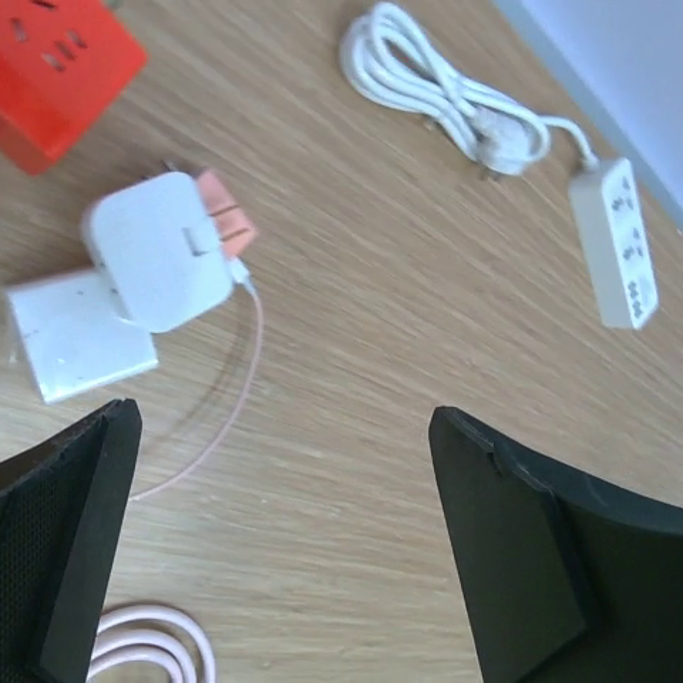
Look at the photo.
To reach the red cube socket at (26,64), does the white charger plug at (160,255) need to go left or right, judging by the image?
left
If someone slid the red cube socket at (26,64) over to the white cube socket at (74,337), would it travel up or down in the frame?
down
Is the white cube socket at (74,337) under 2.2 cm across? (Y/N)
N
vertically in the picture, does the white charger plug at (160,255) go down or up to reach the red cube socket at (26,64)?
up
